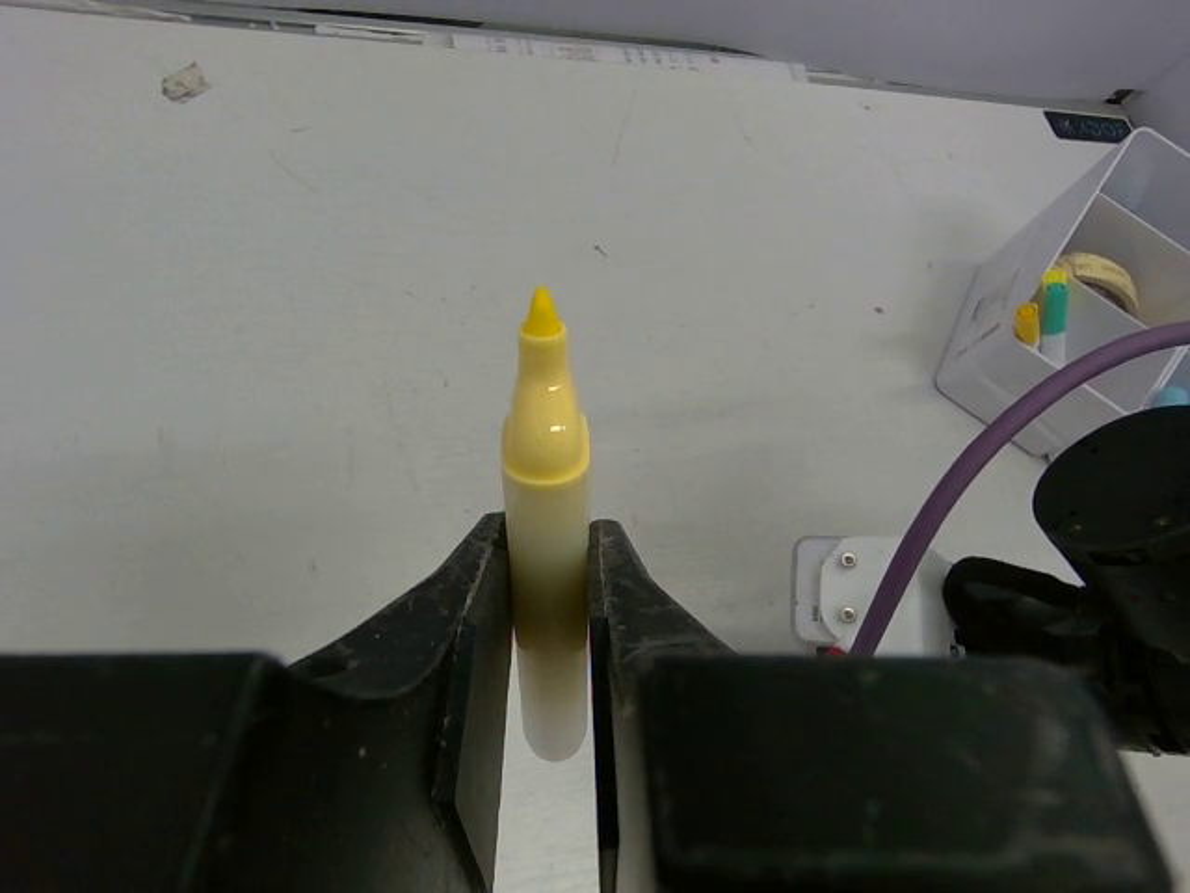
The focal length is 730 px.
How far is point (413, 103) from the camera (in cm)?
47.3
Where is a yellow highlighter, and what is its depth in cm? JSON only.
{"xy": [547, 441], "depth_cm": 10.9}
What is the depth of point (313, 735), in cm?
4.5
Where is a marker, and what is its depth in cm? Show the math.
Pixel: (1055, 283)
Edges: (1052, 361), (1057, 270)
Apparent span = √((1057 - 1052)² + (361 - 270)²) = 91 px
Physical span ≈ 5.5 cm
Depth = focal length × physical span / apparent span = 730 × 5.5 / 91 = 44.1 cm
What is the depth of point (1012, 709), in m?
0.03
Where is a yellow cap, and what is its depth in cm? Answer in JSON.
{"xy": [543, 324], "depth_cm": 10.4}
